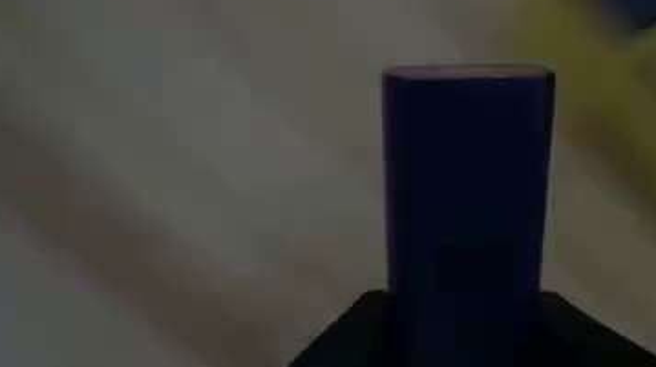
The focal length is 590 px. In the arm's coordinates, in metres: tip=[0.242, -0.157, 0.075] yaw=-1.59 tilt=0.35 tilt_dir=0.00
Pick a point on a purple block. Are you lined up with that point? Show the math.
Purple block: at (468, 251)
Where the gripper would land: (460, 316)
Error right in the image ≈ -0.001 m
Error up in the image ≈ 0.014 m
Image right, in the arm's axes = (cos(yaw), sin(yaw)) = (cos(-1.59), sin(-1.59)) = (-0.019, -1.000)
Image up, in the arm's axes = (-sin(yaw), cos(yaw)) = (1.000, -0.019)
Move = error right × image right + error up × image up = -0.001 × (-0.019, -1.000) + 0.014 × (1.000, -0.019) = (0.014, 0.001) m
Target = tip + move = (0.242, -0.157) + (0.014, 0.001) = (0.256, -0.156) m
Length of the move = √(0.014² + 0.001²) = 0.014 m
Lined up (within 0.02 m)? 0.014 < 0.02, so yes
